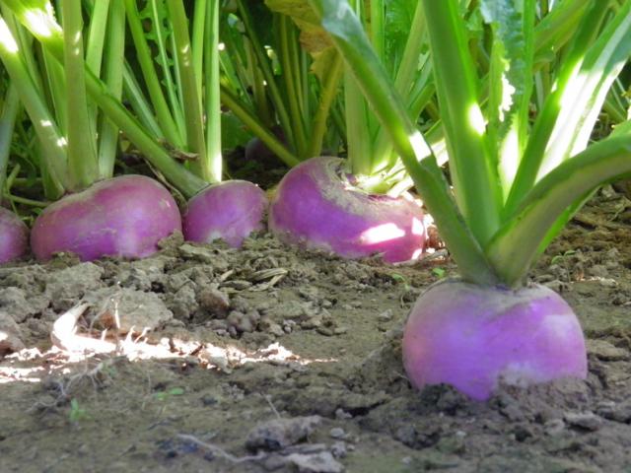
Need depth of the turnip root located at x=490, y=338 from the camera. Give it in m. Round it. Leave out the unit.
0.68
Between the point at x=46, y=316 and the turnip root located at x=490, y=338, what's the distance, in m? Round it. Leave out the unit.
0.33
what depth is the point at x=451, y=213 at
Give it in m. Round it. Leave out the unit.
0.68
What is the distance between the camera and the point at x=46, y=316, in m? Round it. Leave out the unit.
0.87
How far would I have to move to get from the point at x=451, y=213 to the point at x=6, y=334 in a straight line, in m? Round it. Leave out the unit.
0.29
